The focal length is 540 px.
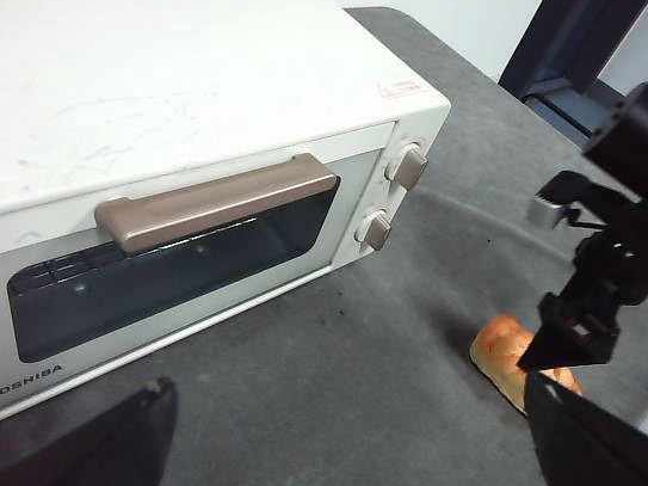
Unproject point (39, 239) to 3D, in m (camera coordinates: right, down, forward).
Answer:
(-0.130, -0.001, 0.258)

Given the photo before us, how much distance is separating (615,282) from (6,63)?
1.335 feet

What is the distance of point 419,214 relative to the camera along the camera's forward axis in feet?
2.16

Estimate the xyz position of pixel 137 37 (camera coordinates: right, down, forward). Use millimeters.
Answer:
(-115, -127, 347)

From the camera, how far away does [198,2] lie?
15.85 inches

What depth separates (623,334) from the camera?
0.62 metres

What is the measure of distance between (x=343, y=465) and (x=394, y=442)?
5.1 centimetres

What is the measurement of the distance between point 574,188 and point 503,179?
38.3 centimetres

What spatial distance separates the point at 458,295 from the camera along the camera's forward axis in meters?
0.58

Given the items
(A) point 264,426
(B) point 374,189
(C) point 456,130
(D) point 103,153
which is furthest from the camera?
(C) point 456,130

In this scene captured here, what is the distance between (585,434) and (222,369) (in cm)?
37.5

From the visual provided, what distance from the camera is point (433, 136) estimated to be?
44.3 centimetres

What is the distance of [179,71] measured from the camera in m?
0.34

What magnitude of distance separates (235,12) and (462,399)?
37.4 cm

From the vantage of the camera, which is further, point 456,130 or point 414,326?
point 456,130

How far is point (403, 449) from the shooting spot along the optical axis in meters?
0.43

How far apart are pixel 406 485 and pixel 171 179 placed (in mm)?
292

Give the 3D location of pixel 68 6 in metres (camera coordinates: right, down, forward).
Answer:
(-0.156, -0.145, 0.347)

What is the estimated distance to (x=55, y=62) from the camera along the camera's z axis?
1.001ft

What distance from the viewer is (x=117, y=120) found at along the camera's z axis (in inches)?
11.33

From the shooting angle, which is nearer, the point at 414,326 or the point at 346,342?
the point at 346,342

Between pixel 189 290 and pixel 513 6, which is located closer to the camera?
pixel 189 290

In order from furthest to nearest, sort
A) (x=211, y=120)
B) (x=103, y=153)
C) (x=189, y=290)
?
(x=189, y=290) > (x=211, y=120) > (x=103, y=153)
